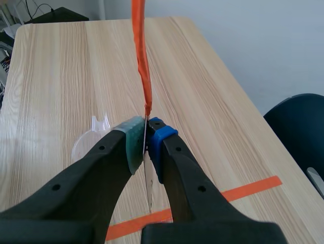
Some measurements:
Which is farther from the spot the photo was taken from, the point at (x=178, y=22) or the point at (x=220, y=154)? the point at (x=178, y=22)
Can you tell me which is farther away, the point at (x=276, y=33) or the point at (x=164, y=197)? the point at (x=276, y=33)
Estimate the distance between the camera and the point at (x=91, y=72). 53.9 cm
